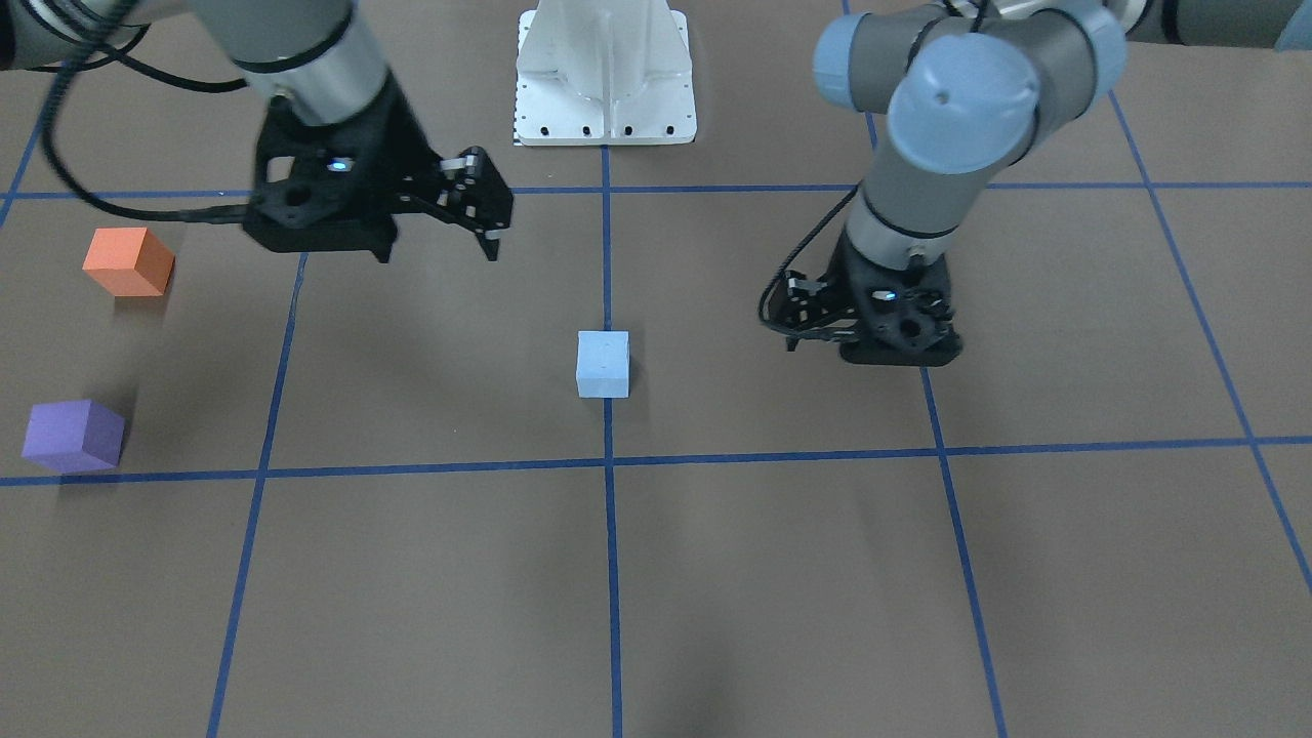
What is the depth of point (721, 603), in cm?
77.5
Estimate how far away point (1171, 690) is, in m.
0.757
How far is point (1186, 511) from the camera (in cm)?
84.3
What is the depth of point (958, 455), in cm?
85.8
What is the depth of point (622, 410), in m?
0.859
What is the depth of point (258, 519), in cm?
78.7
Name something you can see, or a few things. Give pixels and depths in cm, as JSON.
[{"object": "orange foam block", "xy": [126, 261], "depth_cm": 84.1}]
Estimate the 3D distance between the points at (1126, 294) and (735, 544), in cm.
65.3
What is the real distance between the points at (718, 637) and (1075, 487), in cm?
46.9
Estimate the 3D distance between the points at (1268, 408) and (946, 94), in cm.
82.7
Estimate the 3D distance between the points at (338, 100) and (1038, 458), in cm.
83.1
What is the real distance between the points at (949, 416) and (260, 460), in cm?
82.5
